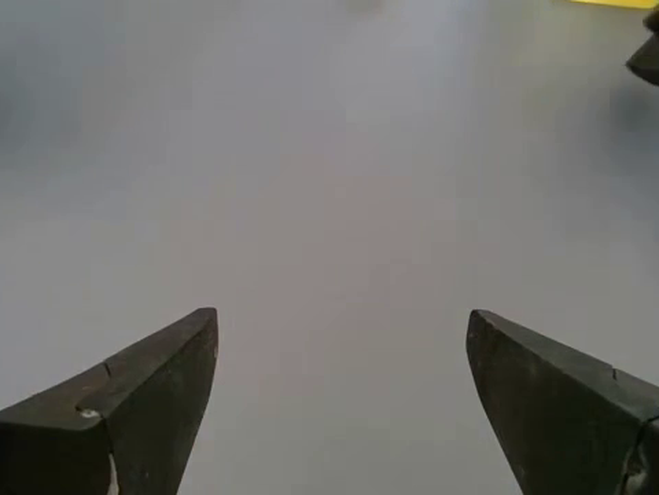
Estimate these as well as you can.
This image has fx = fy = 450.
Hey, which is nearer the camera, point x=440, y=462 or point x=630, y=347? Looks like point x=440, y=462.
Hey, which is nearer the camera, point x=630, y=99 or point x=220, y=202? Looks like point x=220, y=202.
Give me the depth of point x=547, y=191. Depth: 34.7 centimetres.
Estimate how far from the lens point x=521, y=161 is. It's roughly 35.5 centimetres from the lens.
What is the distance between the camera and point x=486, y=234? About 32.7 centimetres from the camera.
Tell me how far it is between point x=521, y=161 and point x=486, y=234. ~7.4 centimetres
